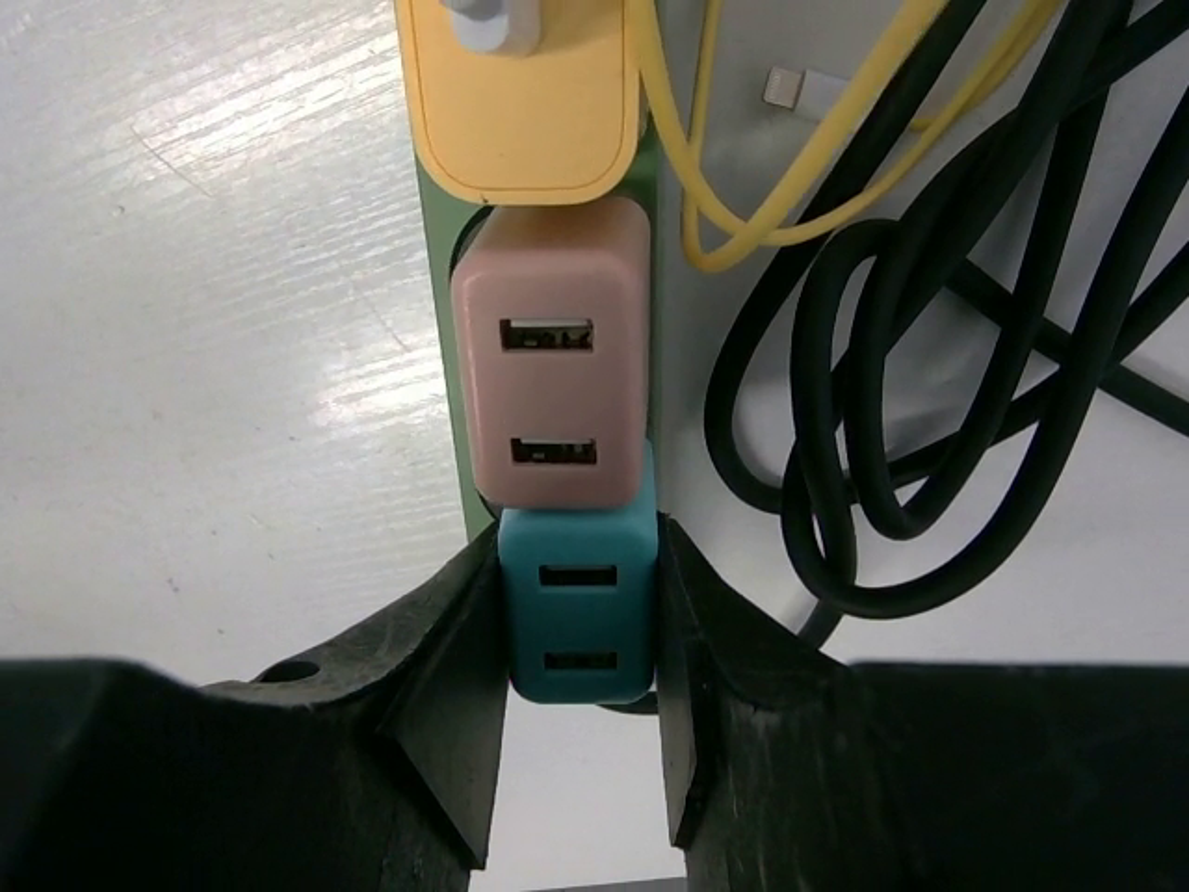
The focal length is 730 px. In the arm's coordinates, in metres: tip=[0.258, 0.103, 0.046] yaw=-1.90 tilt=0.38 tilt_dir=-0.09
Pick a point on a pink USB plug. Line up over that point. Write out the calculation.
Pink USB plug: pixel (550, 288)
Spot straight below the gripper: (606, 431)
Offset right in the image: about 0.000 m
Offset up in the image: about 0.059 m
Image right, in the arm's axes = (cos(yaw), sin(yaw)) = (cos(-1.90), sin(-1.90)) = (-0.323, -0.946)
Image up, in the arm's axes = (-sin(yaw), cos(yaw)) = (0.946, -0.323)
Move = offset right * image right + offset up * image up = 0.000 * (-0.323, -0.946) + 0.059 * (0.946, -0.323) = (0.056, -0.019) m
Target = tip + move = (0.258, 0.103) + (0.056, -0.019) = (0.314, 0.084) m
Length of the move = sqrt(0.056^2 + (-0.019)^2) = 0.059 m
Lined up before the move (within 0.02 m)? 0.059 >= 0.02, so no
